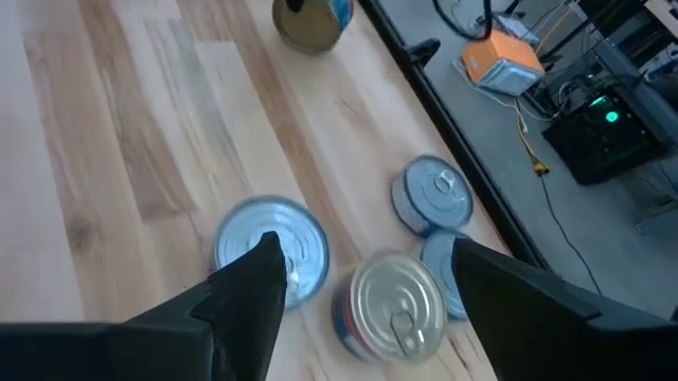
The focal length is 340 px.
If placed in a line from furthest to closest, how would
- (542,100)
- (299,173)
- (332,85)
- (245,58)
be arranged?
(542,100), (332,85), (245,58), (299,173)

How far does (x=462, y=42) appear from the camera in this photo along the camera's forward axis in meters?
2.60

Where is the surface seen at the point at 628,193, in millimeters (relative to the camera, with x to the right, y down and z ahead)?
(2188, 11, 2605)

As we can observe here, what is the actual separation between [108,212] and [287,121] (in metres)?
0.18

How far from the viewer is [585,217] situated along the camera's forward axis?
2176mm

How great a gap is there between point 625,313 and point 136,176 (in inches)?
11.52

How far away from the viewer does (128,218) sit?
24.6 cm

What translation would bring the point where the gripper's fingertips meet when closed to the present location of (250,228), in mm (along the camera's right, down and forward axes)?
(-78, 8, 140)

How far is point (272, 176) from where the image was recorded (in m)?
0.32

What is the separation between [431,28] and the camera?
250.5 cm

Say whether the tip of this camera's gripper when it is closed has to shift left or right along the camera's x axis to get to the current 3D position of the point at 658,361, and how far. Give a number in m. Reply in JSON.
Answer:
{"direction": "right", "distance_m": 0.032}

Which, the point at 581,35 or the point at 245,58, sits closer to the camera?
the point at 245,58

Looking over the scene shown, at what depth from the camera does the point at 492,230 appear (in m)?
0.41

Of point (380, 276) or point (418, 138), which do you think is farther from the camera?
point (418, 138)

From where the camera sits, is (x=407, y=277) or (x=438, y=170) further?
(x=438, y=170)

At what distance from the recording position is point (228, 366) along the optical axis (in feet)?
0.20

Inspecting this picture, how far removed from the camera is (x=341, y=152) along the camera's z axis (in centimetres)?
36.6

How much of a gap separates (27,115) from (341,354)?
0.29m

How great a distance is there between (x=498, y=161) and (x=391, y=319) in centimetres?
203.6

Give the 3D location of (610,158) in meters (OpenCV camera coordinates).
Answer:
(1.752, -0.220, 2.228)

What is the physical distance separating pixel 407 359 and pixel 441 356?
7.5 centimetres

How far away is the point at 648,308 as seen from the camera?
6.541ft

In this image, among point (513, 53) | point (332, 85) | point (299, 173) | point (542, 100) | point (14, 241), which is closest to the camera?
point (14, 241)

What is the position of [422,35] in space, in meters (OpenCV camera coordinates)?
(0.550, -1.096, 2.395)

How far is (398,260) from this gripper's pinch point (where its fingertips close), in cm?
17.6

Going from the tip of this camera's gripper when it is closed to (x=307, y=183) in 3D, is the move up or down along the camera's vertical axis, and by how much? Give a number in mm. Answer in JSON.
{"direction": "up", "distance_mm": 26}

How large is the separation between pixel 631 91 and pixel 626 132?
261 millimetres
